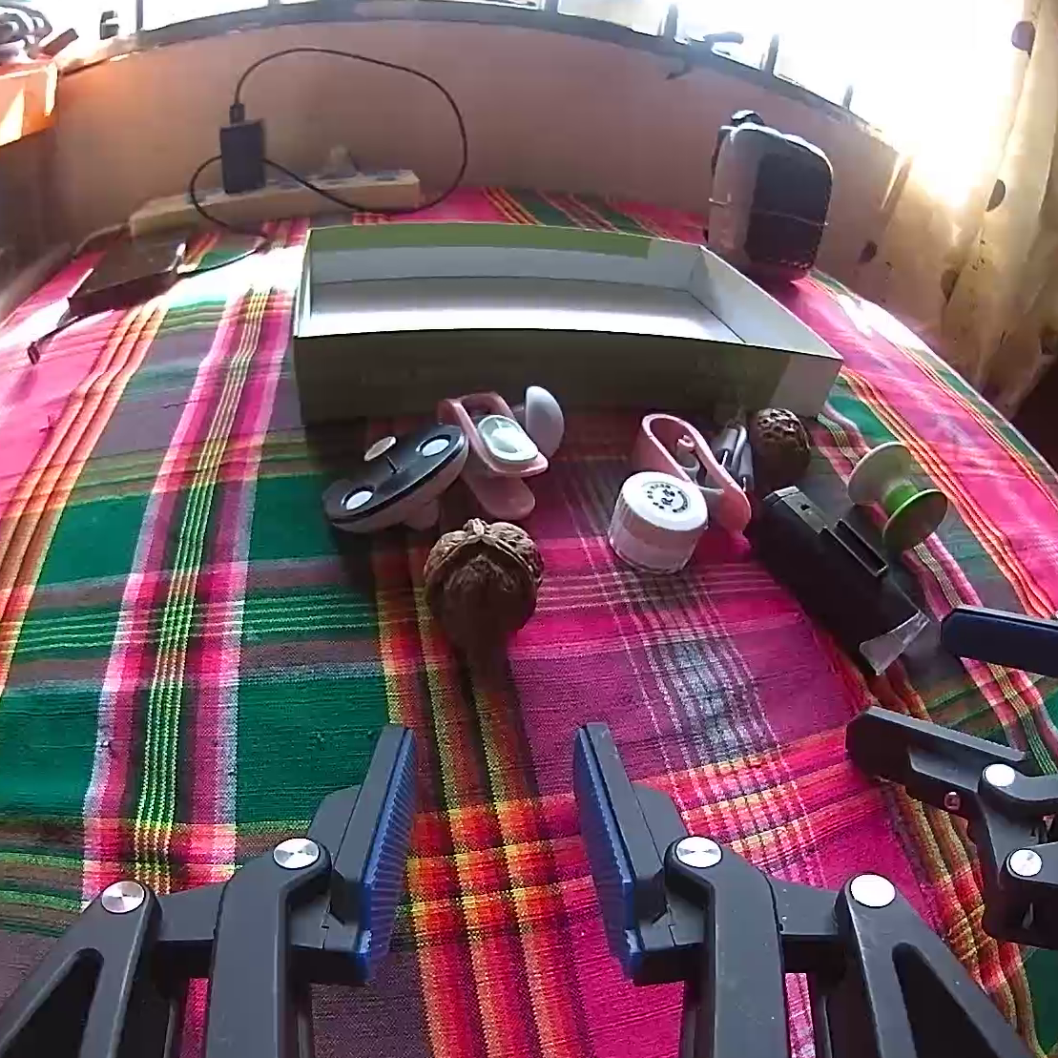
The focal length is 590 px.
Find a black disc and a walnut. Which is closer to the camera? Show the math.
Black disc: pixel (399, 487), depth: about 15.5 cm
Walnut: pixel (485, 578), depth: about 12.6 cm
Comparison: 12.6 < 15.5
Closer: walnut
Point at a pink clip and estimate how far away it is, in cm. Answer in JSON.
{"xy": [685, 459], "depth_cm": 19.2}
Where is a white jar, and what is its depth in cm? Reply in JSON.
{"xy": [658, 521], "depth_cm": 15.8}
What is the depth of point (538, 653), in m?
0.148
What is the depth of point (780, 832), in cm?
12.1
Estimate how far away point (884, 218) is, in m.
0.582
